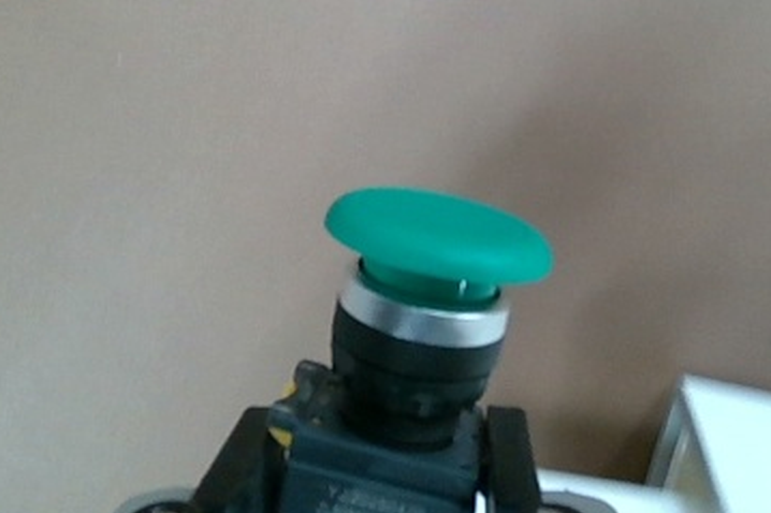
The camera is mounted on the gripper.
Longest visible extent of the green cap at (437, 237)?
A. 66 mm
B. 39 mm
B. 39 mm
